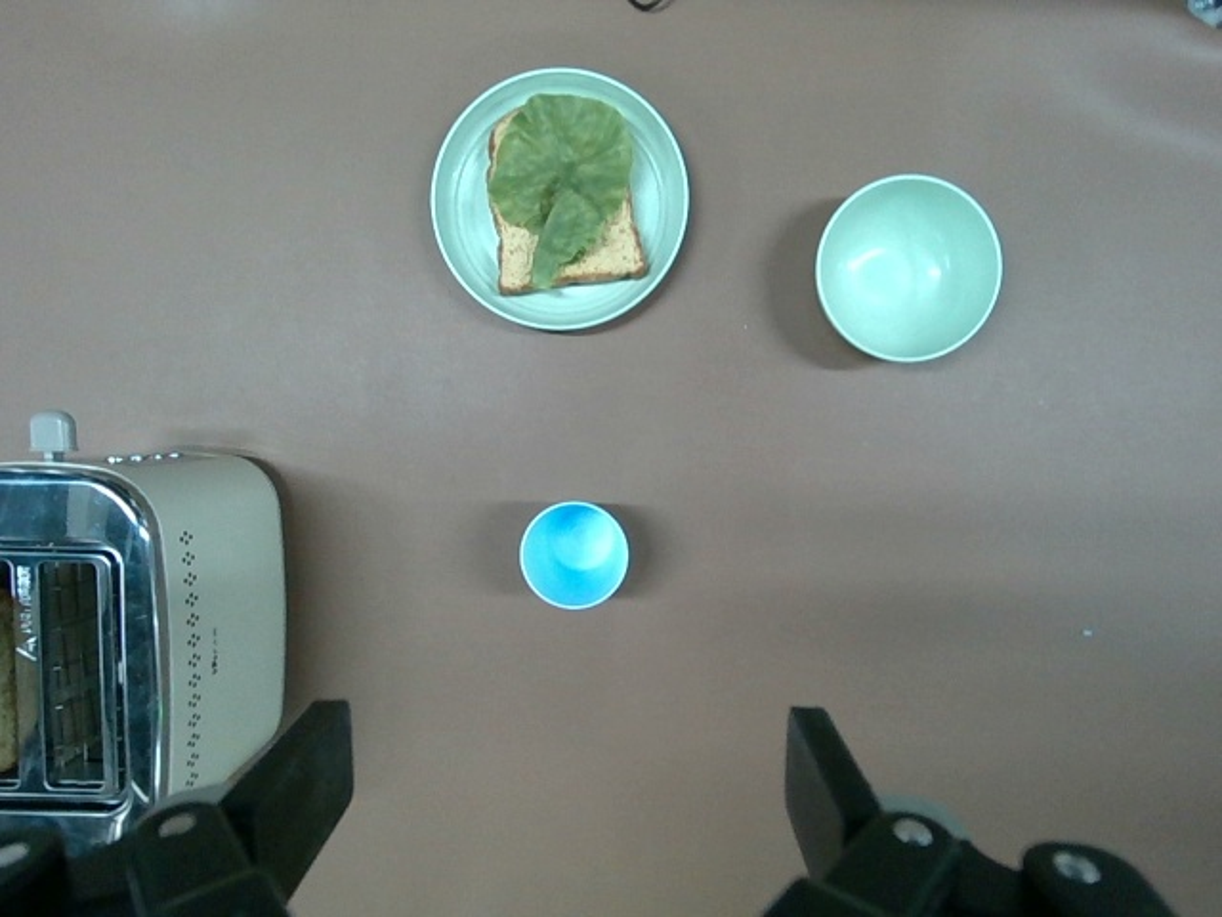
[request] As a shutter curtain closes across the frame starting from the right, which is hidden last, the toaster or the blue cup?
[reply] the toaster
[request] Suppose the toaster stays put and the blue cup is blown away from it. Would the blue cup drift to the right in the photo?
[reply] yes
